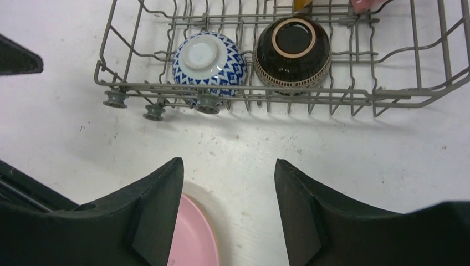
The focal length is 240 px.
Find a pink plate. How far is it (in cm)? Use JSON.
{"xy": [193, 252], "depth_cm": 31.9}
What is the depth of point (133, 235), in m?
0.073
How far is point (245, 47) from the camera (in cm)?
38.6
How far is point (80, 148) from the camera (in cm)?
39.7
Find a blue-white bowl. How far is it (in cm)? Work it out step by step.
Location: (209, 62)
Edge pixels: (173, 57), (244, 58)
Apparent size = sqrt((244 - 173)^2 + (58 - 57)^2) = 71 px
True size ≈ 10.1 cm
Distance = focal length * true size / apparent size = 240 * 10.1 / 71 = 34.1 cm
